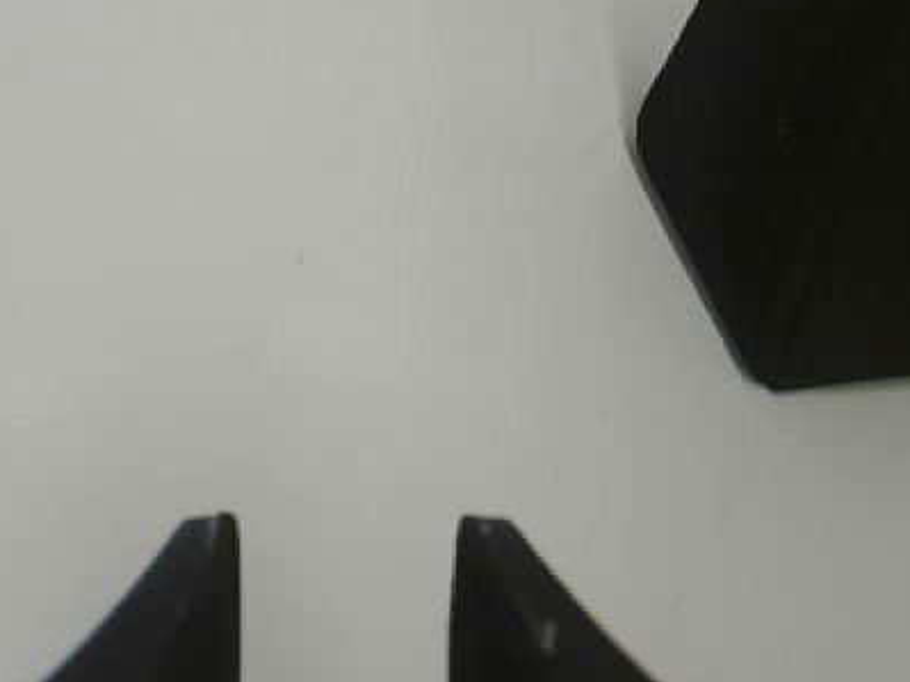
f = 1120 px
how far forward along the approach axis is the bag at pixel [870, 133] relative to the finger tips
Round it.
It's 27 cm.

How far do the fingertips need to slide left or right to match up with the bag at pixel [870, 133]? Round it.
For the bag at pixel [870, 133]: 18 cm to the right.

